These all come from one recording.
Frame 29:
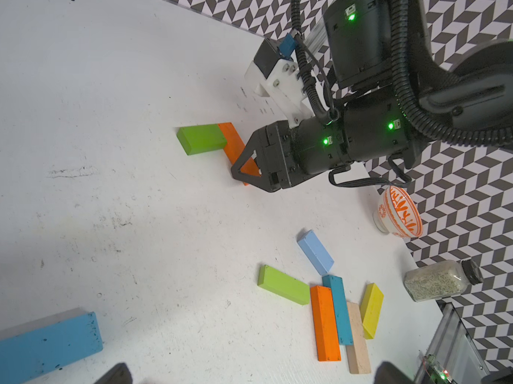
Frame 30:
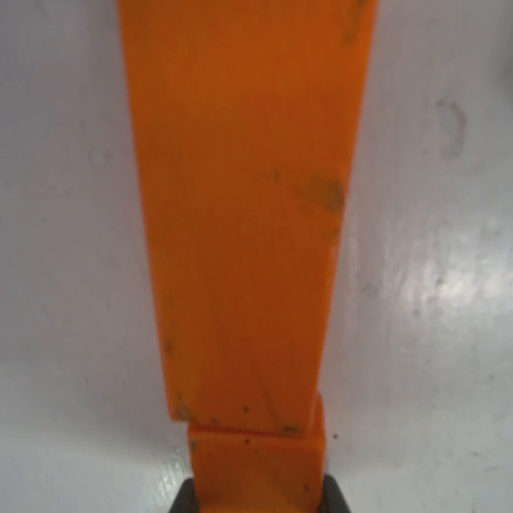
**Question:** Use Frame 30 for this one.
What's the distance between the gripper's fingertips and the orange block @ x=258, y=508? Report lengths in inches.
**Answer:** 0.7 in, roughly.

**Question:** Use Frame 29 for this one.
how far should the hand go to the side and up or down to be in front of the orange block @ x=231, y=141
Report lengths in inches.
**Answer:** 0.6 in left and 1.2 in up in the end effector's frame.

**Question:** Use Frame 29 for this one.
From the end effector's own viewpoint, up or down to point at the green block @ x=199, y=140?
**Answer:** I'd say up.

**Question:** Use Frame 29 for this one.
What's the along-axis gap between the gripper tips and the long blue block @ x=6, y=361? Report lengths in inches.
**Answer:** About 1.6 in.

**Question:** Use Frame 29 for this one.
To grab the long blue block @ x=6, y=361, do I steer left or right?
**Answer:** Should be left.

